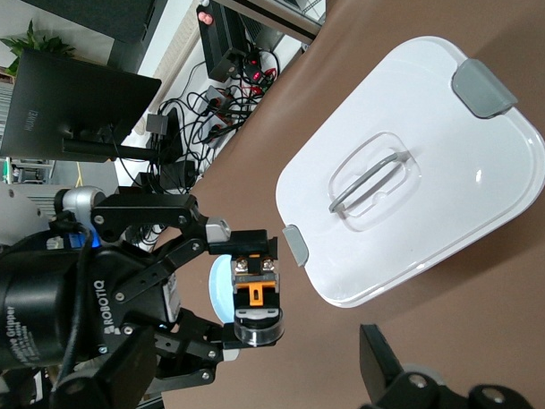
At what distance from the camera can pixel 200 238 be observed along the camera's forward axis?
0.223 meters

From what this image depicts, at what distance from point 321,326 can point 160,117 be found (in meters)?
0.844

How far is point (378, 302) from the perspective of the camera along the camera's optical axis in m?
0.578

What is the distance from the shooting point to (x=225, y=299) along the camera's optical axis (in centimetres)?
88.2

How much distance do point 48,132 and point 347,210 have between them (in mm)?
921

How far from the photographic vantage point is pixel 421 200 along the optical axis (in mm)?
378

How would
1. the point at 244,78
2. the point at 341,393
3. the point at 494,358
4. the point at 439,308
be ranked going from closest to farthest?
the point at 494,358
the point at 439,308
the point at 341,393
the point at 244,78

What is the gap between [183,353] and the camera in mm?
242

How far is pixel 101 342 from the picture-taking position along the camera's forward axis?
23.4 cm

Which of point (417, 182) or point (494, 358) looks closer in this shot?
point (417, 182)

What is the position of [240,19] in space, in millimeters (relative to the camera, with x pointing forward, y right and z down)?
(841, -78, -451)

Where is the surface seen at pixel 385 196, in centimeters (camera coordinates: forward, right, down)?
(41.1, 13.5, -1.0)

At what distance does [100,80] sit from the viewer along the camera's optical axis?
89.0cm

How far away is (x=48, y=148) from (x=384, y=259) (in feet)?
3.358

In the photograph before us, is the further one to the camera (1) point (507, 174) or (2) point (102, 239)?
(1) point (507, 174)

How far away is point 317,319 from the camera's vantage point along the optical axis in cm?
67.8

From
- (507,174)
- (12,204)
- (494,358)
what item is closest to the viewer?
(12,204)

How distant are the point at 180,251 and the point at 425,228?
27.2 centimetres

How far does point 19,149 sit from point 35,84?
0.245m

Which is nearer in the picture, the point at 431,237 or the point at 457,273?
the point at 431,237

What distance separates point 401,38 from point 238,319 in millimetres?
532

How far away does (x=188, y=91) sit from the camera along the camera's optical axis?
1086 mm

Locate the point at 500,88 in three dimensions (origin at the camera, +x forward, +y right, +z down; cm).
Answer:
(32.3, 21.8, -11.1)
